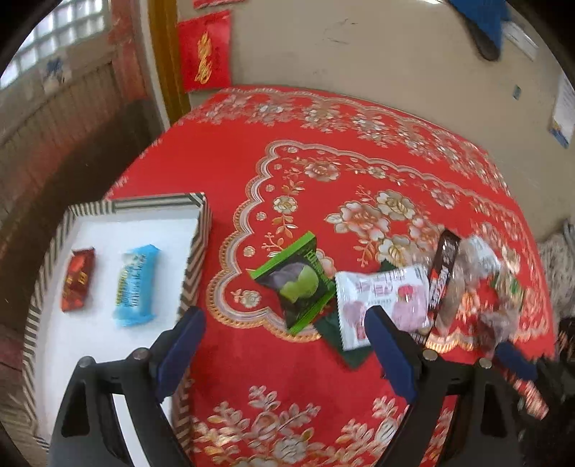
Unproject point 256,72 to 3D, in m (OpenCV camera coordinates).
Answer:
(-0.078, -0.489, 0.471)

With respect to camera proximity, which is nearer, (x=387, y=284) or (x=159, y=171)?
(x=387, y=284)

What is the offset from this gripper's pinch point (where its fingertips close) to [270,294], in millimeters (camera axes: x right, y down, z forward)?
(-12, 6, 59)

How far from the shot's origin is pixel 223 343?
165 mm

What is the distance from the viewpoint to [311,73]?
0.45m

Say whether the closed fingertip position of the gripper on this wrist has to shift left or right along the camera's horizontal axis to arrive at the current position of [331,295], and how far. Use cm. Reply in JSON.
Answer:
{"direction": "right", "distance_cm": 4.0}

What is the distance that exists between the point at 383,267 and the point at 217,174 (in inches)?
9.08

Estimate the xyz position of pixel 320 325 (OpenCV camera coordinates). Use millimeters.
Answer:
(30, 65, 175)

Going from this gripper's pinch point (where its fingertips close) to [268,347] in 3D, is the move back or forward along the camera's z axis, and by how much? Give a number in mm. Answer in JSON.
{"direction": "forward", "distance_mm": 35}

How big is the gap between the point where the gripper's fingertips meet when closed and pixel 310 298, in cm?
3.9

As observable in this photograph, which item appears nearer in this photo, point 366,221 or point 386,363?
point 386,363

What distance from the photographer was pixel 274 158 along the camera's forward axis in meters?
0.29

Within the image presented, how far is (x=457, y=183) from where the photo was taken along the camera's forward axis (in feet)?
1.00

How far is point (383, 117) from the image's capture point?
0.41 metres

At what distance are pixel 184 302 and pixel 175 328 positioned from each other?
69 mm

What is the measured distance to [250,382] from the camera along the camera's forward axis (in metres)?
0.15

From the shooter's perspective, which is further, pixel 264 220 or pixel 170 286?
pixel 264 220

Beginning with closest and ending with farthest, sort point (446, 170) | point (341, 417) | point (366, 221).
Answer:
1. point (341, 417)
2. point (366, 221)
3. point (446, 170)

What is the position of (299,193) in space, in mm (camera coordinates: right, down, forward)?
(18, -65, 256)

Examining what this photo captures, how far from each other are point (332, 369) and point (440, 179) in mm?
352

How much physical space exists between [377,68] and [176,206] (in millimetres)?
581

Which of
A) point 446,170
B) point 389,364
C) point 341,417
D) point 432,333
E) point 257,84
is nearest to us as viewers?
point 389,364

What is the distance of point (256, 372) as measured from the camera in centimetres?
15.4

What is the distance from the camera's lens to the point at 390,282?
15.7 centimetres

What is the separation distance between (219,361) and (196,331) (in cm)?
7.8

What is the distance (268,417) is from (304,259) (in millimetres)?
131

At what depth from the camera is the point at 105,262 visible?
0.628 feet
